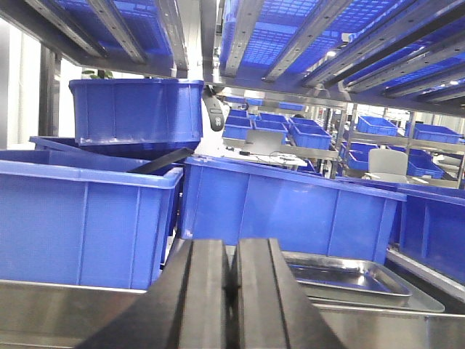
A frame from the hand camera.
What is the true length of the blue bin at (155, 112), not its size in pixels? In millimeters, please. around 331 mm
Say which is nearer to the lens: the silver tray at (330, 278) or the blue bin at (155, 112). the silver tray
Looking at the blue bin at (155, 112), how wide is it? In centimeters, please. around 17.5 cm
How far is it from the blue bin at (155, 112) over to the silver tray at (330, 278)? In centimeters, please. around 60.2 cm
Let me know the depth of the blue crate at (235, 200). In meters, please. around 0.752 m
